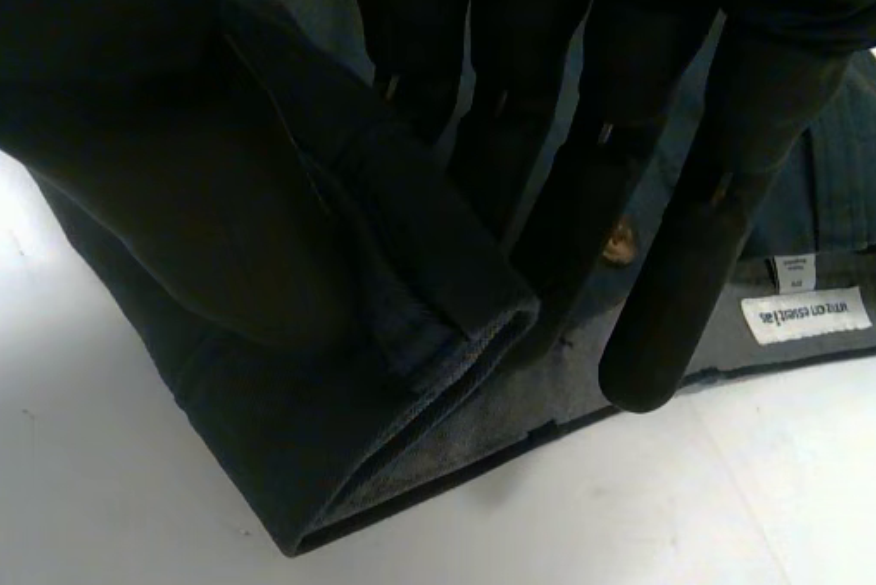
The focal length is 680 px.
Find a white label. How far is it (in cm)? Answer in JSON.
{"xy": [775, 320], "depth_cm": 23.4}
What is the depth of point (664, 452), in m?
0.202
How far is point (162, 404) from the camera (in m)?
0.159
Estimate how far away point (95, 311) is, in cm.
15.8
